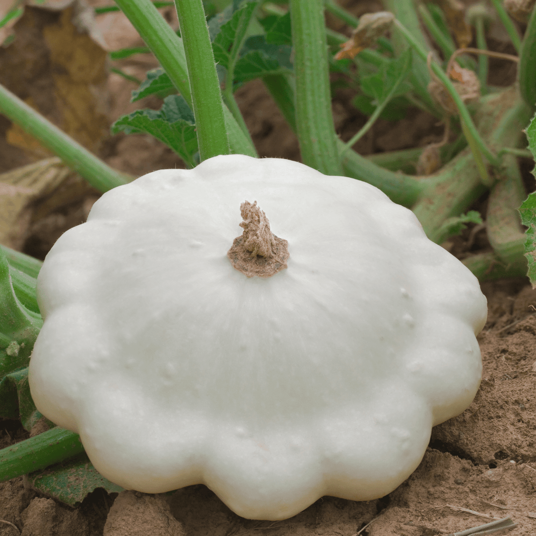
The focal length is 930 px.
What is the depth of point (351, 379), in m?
0.386
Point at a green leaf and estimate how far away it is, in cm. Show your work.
Position in the image: (71, 481)
Endpoints: (29, 481), (120, 486)
Size in the image = √((120 - 29)² + (486 - 481)²) = 91 px
Physical size ≈ 4.2 cm
Depth = focal length × physical size / size in the image = 930 × 4.2 / 91 = 42.9 cm
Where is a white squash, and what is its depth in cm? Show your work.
Position in the image: (254, 338)
Endpoints: (45, 325), (476, 348)
Size in the image = √((476 - 45)² + (348 - 325)²) = 432 px
Physical size ≈ 18.1 cm
Depth = focal length × physical size / size in the image = 930 × 18.1 / 432 = 39.0 cm
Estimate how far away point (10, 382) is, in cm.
44.7
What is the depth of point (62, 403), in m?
0.389
